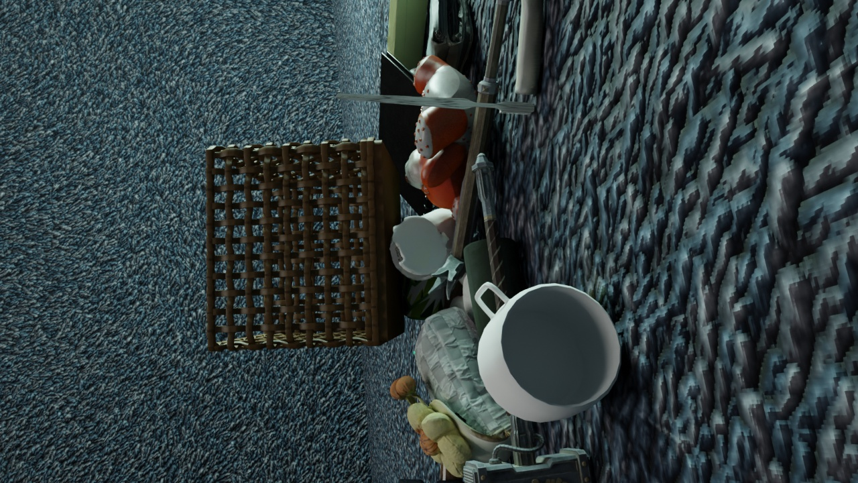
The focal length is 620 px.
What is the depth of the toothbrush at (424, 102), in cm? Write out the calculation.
Edges: (336, 96), (535, 109)
Physical span across the view ≈ 18.1 cm
Span in pixels = √((535 − 336)² + (109 − 96)²) = 199 px
Distance = focal length × physical span ÷ span in pixels = 620 × 18.1 ÷ 199 = 56.4 cm
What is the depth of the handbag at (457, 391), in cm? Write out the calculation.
Edges: (426, 318), (481, 461)
Physical span across the view ≈ 17.1 cm
Span in pixels = √((481 − 426)² + (461 − 318)²) = 153 px
Distance = focal length × physical span ÷ span in pixels = 620 × 17.1 ÷ 153 = 69.3 cm
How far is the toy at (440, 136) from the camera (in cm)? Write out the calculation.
Edges: (449, 64), (435, 206)
Physical span across the view ≈ 16.9 cm
Span in pixels = √((449 − 435)² + (206 − 64)²) = 143 px
Distance = focal length × physical span ÷ span in pixels = 620 × 16.9 ÷ 143 = 73.3 cm
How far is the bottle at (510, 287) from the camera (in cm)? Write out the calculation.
Edges: (466, 245), (481, 333)
Physical span across the view ≈ 9.0 cm
Span in pixels = √((481 − 466)² + (333 − 245)²) = 89 px
Distance = focal length × physical span ÷ span in pixels = 620 × 9.0 ÷ 89 = 62.7 cm
